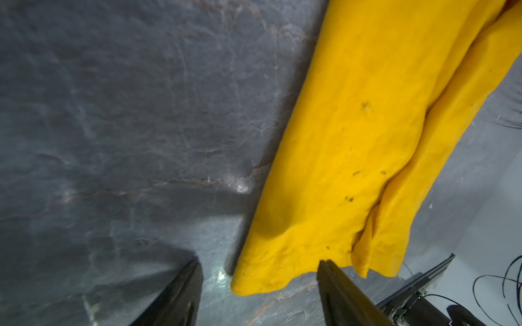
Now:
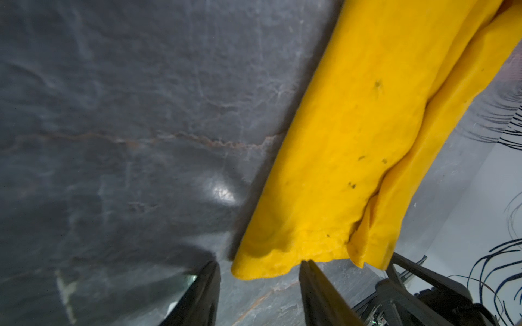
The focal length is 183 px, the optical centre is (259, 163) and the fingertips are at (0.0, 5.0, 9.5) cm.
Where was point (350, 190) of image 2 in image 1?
[347, 203]
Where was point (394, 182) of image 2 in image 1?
[395, 192]
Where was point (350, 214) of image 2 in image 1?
[351, 225]
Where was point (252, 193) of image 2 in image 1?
[245, 218]
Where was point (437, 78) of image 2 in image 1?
[436, 85]
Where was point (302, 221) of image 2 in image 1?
[297, 238]
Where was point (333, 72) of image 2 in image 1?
[312, 105]
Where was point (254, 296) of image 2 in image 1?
[258, 305]
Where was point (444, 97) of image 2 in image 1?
[447, 103]
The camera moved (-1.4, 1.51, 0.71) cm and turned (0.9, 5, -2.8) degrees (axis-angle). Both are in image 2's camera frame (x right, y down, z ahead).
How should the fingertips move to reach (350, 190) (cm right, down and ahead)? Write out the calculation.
In image 1: (347, 203)
Lens distortion: small
With the camera's turn undone = (347, 203) rotated by (-0.9, -5, 2.8) degrees = (326, 208)
Parallax in x = 326 - 350 = -24 px
Pixels from centre = 326 - 259 = 67 px
Depth = (focal length * move right - pixels from centre * move ahead) / parallax = (183 * (-1.4) - 67 * 0.71) / (-24) = (-256.2 - 47.57) / (-24) = -303.77 / (-24) = 12.7 cm
Right of the camera ≈ 6.3 cm
Down from the camera ≈ 1.7 cm
Offset = (right, down, depth) - fingertips = (6.3, 1.7, 12.7) - (0.0, 5.0, 9.5) = (6.3, -3.3, 3.2) cm
If I closed now, would that point be between the fingertips? no
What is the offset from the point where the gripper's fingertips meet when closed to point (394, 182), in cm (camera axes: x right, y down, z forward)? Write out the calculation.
In image 1: (395, 192)
Lens distortion: small
With the camera's turn undone = (395, 192) rotated by (-0.9, -5, 2.8) degrees = (370, 199)
Parallax in x = 370 - 394 = -24 px
Pixels from centre = 370 - 259 = 111 px
Depth = (focal length * move right - pixels from centre * move ahead) / parallax = (183 * (-1.4) - 111 * 0.71) / (-24) = (-256.2 - 78.81) / (-24) = -335.01 / (-24) = 14.0 cm
Right of the camera = (x - centre x) * depth / focal length = (394 - 259) * 14.0 / 183 = 10.3 cm
Down from the camera = (y - centre y) * depth / focal length = (182 - 163) * 14.0 / 183 = 1.5 cm
Offset = (right, down, depth) - fingertips = (10.3, 1.5, 14.0) - (0.0, 5.0, 9.5) = (10.3, -3.5, 4.5) cm
If I closed now, would that point be between the fingertips? no
